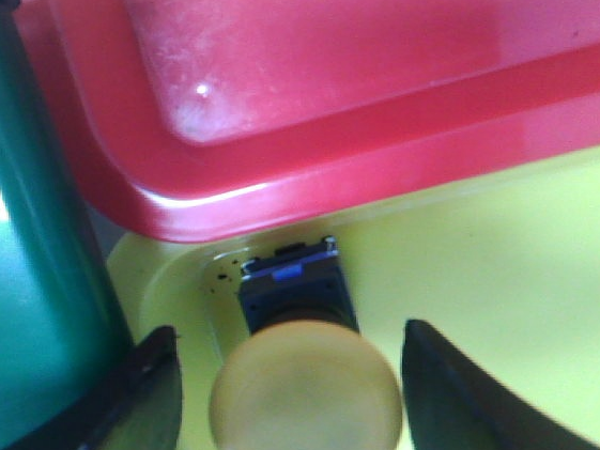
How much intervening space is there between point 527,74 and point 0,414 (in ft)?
0.513

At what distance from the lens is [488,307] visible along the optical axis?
17.9cm

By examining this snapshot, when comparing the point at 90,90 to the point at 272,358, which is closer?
the point at 272,358

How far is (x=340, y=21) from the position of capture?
15.6 cm

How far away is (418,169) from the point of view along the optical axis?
0.138 metres

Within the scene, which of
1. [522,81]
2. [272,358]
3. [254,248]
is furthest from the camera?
[254,248]

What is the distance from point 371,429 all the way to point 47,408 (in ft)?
0.216

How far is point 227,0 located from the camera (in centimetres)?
15.5

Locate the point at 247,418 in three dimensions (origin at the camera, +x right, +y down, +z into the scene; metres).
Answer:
(-0.010, 0.037, 0.101)

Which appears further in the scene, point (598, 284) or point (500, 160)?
point (598, 284)

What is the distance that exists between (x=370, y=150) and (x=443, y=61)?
0.044m

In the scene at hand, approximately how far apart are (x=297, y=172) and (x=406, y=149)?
0.094 ft

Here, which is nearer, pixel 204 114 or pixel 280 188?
pixel 280 188

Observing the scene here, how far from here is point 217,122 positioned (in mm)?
161

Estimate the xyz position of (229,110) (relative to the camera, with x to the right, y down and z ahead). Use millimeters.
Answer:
(-22, -35, 160)

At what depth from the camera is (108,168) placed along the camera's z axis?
13.7 cm

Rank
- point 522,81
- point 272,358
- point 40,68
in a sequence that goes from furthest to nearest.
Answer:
point 522,81 > point 40,68 > point 272,358

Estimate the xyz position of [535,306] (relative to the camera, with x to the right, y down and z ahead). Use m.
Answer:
(0.078, 0.027, 0.179)

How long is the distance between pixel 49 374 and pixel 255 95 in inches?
3.75

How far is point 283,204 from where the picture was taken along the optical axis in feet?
0.457

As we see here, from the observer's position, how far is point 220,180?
142 millimetres

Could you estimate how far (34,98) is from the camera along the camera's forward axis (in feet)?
0.339
